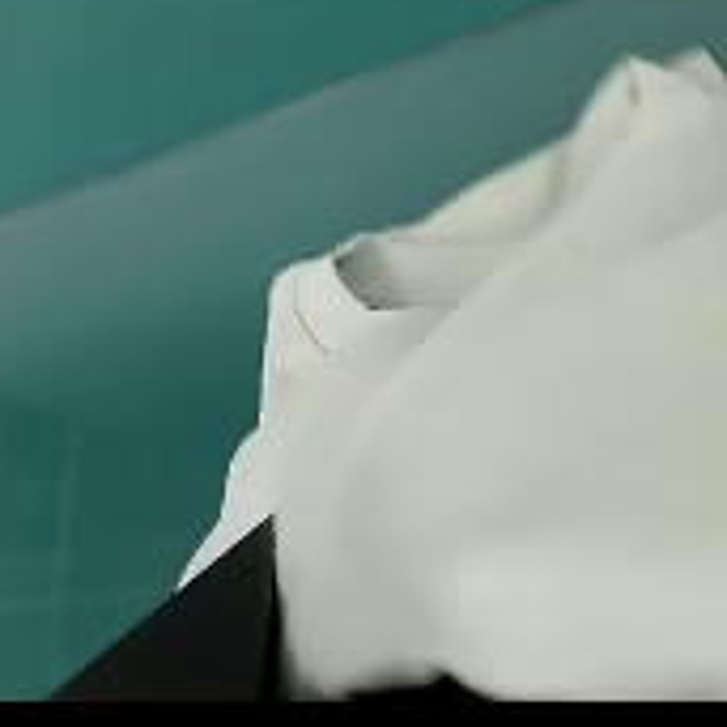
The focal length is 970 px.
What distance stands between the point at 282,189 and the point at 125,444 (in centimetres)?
15.2

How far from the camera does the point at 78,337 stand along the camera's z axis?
0.523 metres

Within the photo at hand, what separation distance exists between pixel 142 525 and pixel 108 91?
0.833 feet

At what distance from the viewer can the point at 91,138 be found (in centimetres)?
55.4

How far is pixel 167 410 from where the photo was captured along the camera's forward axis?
48.4cm

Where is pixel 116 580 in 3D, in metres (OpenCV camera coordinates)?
(-0.121, 0.107, 0.466)

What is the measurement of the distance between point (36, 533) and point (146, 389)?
0.097 meters

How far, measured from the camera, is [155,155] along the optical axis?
534 mm

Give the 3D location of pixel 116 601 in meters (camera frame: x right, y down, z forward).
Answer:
(-0.120, 0.116, 0.463)

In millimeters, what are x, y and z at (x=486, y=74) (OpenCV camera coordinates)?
(56, -133, 463)

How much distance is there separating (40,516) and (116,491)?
0.051m

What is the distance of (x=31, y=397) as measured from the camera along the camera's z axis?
52.6cm

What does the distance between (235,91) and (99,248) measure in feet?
0.372

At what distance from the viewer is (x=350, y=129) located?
1.595ft

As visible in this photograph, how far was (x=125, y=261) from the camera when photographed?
52.3cm

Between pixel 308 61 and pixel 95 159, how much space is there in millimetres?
138

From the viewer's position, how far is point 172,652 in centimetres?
11.1

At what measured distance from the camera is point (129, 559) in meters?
0.466
